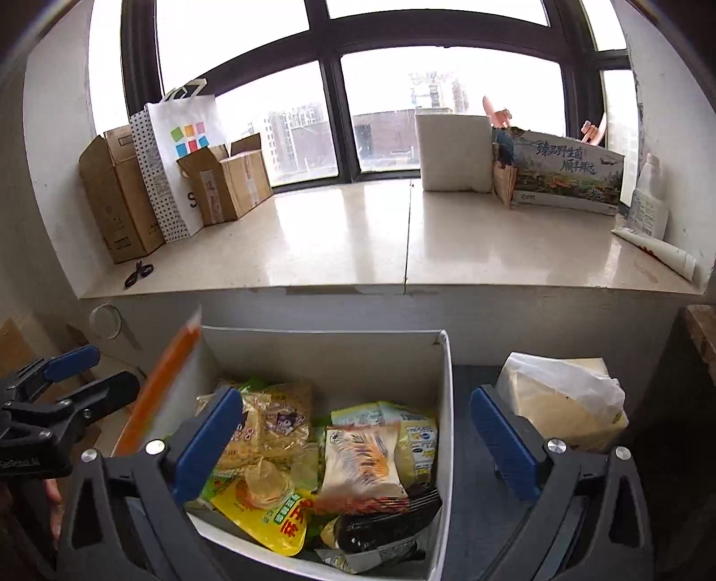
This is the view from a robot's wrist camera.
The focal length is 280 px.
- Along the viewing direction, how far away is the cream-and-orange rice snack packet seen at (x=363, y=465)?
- About 17.0cm.
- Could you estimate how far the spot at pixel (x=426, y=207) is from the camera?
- About 47.9cm.
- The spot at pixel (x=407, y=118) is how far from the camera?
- About 63.1cm.
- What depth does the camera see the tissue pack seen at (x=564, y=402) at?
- About 18.0cm.
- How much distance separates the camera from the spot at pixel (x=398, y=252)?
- About 34.5cm.
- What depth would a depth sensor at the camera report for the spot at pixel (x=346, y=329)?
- About 33.7cm.
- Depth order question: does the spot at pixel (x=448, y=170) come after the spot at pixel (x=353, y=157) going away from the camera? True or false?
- False.
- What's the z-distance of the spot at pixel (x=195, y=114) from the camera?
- About 55.3cm.
